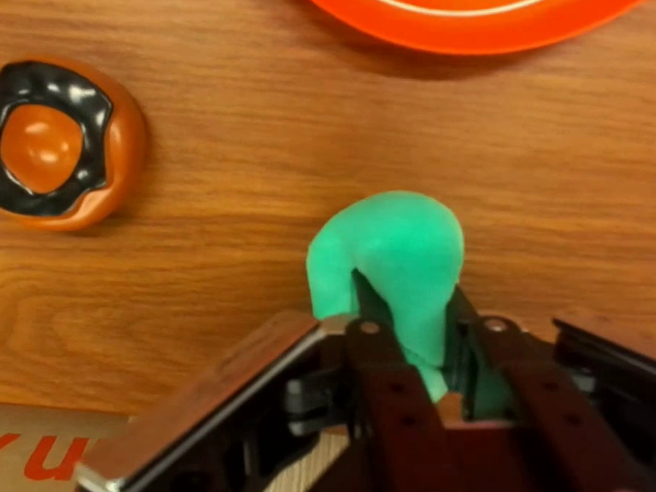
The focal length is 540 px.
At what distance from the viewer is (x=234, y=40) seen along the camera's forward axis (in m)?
0.193

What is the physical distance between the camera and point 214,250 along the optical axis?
21.4 cm

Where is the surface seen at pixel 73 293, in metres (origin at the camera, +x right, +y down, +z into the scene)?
(-0.104, 0.019, 0.216)

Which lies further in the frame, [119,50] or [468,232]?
[468,232]

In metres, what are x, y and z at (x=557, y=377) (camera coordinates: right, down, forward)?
(0.043, 0.025, 0.102)

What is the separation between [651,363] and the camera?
11.1cm

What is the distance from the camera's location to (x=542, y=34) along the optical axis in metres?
0.186

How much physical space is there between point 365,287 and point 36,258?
0.460 feet

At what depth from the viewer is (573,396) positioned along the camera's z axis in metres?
0.096

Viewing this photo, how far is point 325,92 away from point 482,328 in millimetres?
112

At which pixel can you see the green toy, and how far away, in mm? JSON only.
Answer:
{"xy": [408, 229], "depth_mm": 163}

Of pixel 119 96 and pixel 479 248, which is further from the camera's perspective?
pixel 479 248

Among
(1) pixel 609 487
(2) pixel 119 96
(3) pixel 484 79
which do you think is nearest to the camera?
(1) pixel 609 487

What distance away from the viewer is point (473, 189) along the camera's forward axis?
21.2 cm

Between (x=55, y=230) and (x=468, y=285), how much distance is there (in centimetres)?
16.1

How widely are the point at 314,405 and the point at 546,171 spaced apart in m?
0.143

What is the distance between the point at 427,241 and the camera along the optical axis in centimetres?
16.2

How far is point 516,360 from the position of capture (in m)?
0.109
